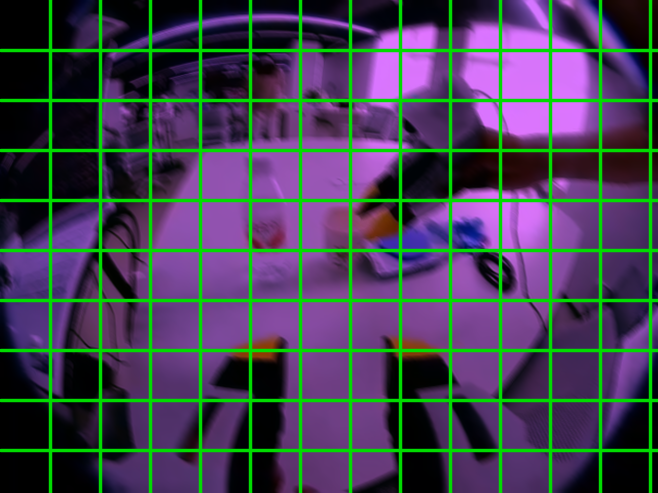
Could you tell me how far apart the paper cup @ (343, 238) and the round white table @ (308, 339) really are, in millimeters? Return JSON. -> {"estimate_mm": 135}
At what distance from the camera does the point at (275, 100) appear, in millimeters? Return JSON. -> {"estimate_mm": 2101}
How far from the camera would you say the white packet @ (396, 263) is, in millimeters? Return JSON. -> {"estimate_mm": 351}
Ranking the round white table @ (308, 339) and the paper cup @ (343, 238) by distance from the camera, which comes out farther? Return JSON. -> {"estimate": "paper cup"}
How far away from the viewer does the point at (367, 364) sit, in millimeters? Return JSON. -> {"estimate_mm": 221}
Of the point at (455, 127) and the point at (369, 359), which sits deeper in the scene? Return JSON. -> {"estimate": "point at (369, 359)"}
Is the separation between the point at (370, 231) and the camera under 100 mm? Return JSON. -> {"estimate": false}
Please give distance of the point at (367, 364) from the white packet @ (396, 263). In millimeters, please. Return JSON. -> {"estimate_mm": 180}
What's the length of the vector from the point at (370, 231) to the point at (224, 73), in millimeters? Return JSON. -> {"estimate_mm": 3439}
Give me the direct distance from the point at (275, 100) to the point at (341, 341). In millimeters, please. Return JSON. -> {"estimate_mm": 2718}
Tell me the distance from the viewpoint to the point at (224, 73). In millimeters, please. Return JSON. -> {"estimate_mm": 2056}
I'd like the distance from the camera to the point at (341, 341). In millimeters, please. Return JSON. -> {"estimate_mm": 242}
